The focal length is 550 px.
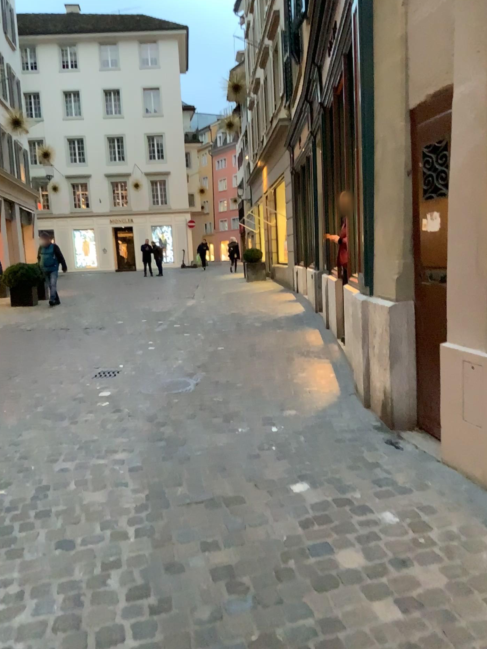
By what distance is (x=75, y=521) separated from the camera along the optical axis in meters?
2.66

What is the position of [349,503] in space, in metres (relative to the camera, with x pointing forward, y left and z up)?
(2.61, -0.50, -0.84)

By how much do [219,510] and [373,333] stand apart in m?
1.76

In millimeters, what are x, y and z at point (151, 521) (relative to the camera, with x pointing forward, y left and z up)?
(2603, 429, -919)

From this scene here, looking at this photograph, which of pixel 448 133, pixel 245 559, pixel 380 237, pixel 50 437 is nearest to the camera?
pixel 245 559

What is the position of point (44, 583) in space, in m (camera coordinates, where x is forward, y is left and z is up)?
(2.16, 0.77, -1.00)

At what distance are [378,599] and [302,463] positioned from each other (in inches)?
48.6

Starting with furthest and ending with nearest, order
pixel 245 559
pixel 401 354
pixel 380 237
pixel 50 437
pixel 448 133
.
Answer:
pixel 50 437 > pixel 380 237 > pixel 401 354 > pixel 448 133 > pixel 245 559

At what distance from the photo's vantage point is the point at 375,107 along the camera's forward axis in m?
3.53

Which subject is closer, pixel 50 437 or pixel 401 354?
pixel 401 354

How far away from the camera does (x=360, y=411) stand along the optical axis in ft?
13.2

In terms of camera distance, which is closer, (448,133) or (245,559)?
(245,559)

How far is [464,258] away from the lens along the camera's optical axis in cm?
260

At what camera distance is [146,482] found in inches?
120

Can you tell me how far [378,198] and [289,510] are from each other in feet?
6.92

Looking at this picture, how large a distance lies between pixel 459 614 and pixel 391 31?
10.2ft

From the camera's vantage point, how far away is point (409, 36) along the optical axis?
123 inches

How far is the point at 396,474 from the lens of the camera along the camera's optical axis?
9.44 feet

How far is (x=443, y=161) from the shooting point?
119 inches

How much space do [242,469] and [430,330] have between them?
52.2 inches

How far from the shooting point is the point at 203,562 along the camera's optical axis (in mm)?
2228

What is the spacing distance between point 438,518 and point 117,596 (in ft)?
4.44
